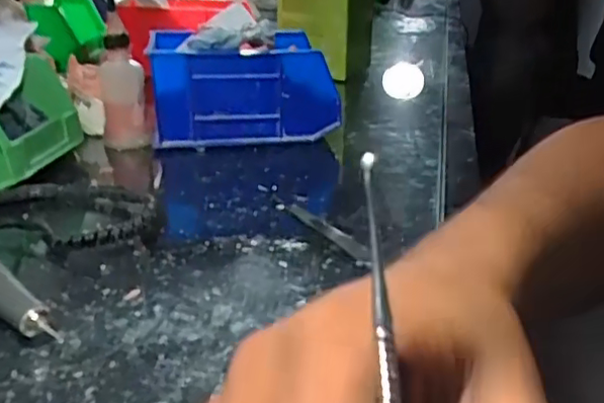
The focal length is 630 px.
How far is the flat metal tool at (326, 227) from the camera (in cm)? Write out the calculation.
Edges: (272, 194), (370, 260)
Actual size across the view ≈ 8.2 cm
Size in the image = √((370 − 272)² + (260 − 194)²) = 118 px
Depth = focal length × actual size / size in the image = 630 × 8.2 / 118 = 43.8 cm
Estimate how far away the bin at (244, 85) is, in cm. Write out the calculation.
Edges: (153, 90), (339, 92)
Actual size across the view ≈ 18.0 cm
Size in the image = √((339 − 153)² + (92 − 90)²) = 186 px
Depth = focal length × actual size / size in the image = 630 × 18.0 / 186 = 61.0 cm
